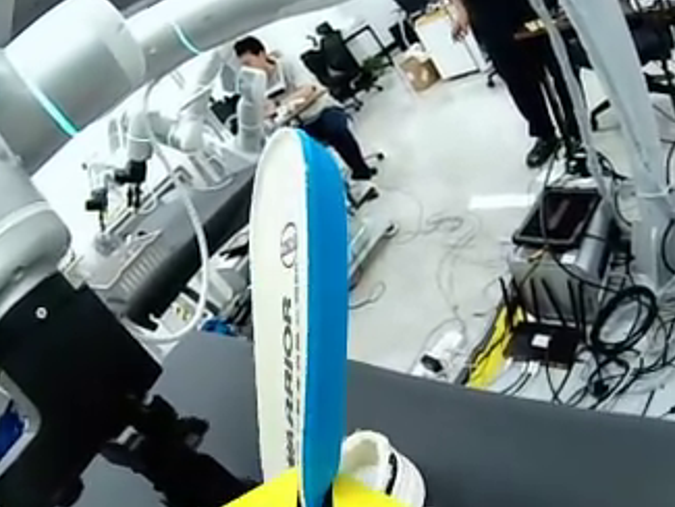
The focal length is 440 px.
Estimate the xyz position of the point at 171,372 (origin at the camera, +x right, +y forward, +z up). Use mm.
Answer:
(-276, 673, -193)

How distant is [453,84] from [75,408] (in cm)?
416.2

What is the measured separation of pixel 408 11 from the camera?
5072 mm

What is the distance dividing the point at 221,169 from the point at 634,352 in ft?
6.17

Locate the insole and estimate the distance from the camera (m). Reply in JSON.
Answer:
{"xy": [300, 304], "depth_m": 0.109}

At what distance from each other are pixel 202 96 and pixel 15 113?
4.078 ft

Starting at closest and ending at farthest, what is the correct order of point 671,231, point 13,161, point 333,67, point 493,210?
point 13,161 → point 671,231 → point 493,210 → point 333,67

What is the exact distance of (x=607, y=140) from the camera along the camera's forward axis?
191.6cm

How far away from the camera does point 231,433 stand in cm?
46.9

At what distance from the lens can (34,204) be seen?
176 millimetres

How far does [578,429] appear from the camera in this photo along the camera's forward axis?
26.1 cm

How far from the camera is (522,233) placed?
3.622ft

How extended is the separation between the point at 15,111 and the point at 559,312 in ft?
3.99

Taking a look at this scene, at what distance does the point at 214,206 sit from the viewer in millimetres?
1463

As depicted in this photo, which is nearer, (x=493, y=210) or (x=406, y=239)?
(x=493, y=210)

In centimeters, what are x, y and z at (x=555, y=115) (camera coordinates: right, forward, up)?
(72.2, 129.1, 48.0)

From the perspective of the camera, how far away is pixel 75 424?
0.523 feet

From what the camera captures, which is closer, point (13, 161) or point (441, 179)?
point (13, 161)
